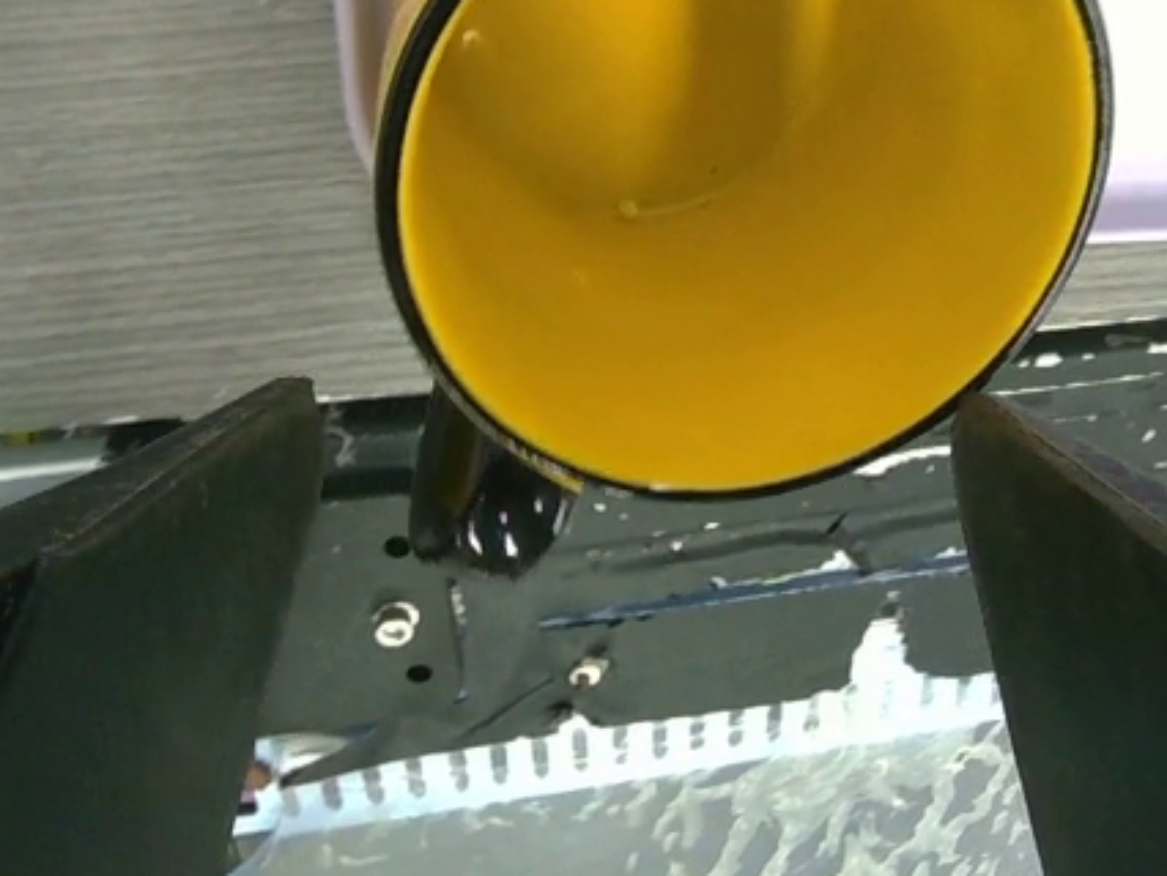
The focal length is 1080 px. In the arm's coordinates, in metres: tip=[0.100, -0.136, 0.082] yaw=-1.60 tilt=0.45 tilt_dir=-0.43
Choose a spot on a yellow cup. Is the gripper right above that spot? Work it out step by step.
Yellow cup: at (743, 130)
Where the gripper would land: (634, 408)
Offset right in the picture ~ 0.031 m
Offset up in the picture ~ 0.018 m
Picture right, in the arm's axes = (cos(yaw), sin(yaw)) = (cos(-1.60), sin(-1.60)) = (-0.029, -1.000)
Picture up, in the arm's axes = (-sin(yaw), cos(yaw)) = (1.000, -0.029)
Move = offset right * picture right + offset up * picture up = 0.031 * (-0.029, -1.000) + 0.018 * (1.000, -0.029) = (0.017, -0.032) m
Target = tip + move = (0.100, -0.136) + (0.017, -0.032) = (0.117, -0.168) m
Distance to move = sqrt(0.017**2 + (-0.032)**2) = 0.036 m
Lined up (within 0.02 m)? 0.036 >= 0.02, so no
